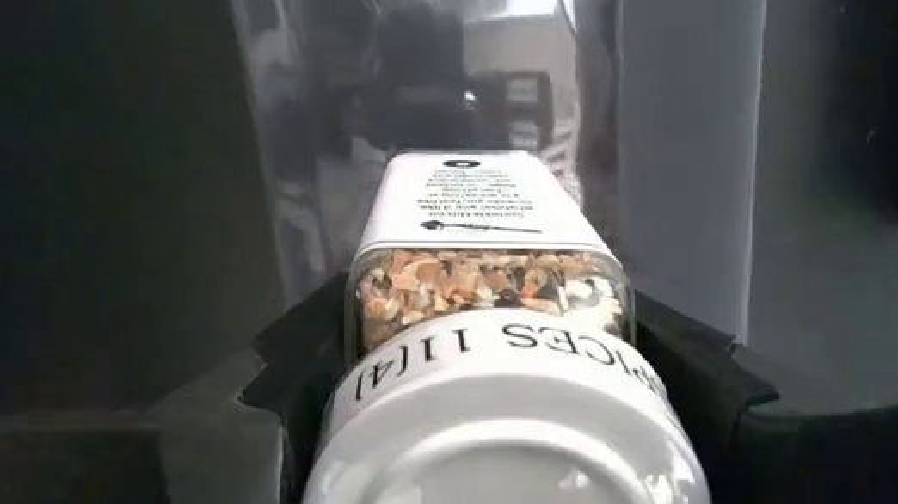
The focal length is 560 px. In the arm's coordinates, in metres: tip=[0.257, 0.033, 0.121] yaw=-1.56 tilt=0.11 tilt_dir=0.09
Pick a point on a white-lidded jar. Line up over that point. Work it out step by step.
White-lidded jar: at (491, 341)
Going straight down, the gripper lands at: (472, 295)
Gap right in the image ≈ -0.002 m
Gap up in the image ≈ 0.013 m (as if seen from straight overhead; perspective puts the point's pixel below the landing spot)
Image right, in the arm's axes = (cos(yaw), sin(yaw)) = (cos(-1.56), sin(-1.56)) = (0.011, -1.000)
Image up, in the arm's axes = (-sin(yaw), cos(yaw)) = (1.000, 0.011)
Move = gap right × image right + gap up × image up = -0.002 × (0.011, -1.000) + 0.013 × (1.000, 0.011) = (0.013, 0.002) m
New position = tip + move = (0.257, 0.033) + (0.013, 0.002) = (0.270, 0.035) m
Distance to move = √(0.013² + 0.002²) = 0.013 m
Lined up before moving (within 0.02 m)? 0.013 < 0.02, so yes
